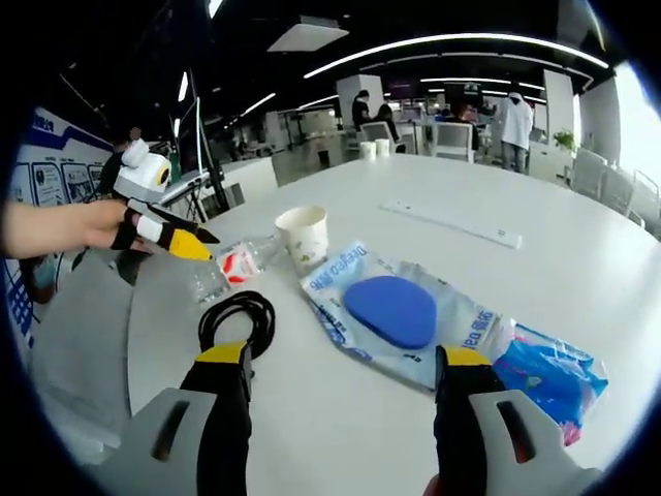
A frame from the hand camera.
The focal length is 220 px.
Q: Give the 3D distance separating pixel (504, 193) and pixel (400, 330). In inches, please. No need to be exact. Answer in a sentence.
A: From pixel (504, 193) to pixel (400, 330) it is 20 inches.
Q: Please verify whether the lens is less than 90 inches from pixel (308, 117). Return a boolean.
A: false
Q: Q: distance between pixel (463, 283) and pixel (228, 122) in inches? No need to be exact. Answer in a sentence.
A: The real-world distance between pixel (463, 283) and pixel (228, 122) is approximately 210 inches.
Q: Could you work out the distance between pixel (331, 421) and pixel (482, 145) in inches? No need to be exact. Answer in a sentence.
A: The straight-line distance between pixel (331, 421) and pixel (482, 145) is 129 inches.
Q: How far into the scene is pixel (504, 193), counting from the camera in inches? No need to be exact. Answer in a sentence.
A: From the viewpoint of this photo, pixel (504, 193) is 18 inches away.
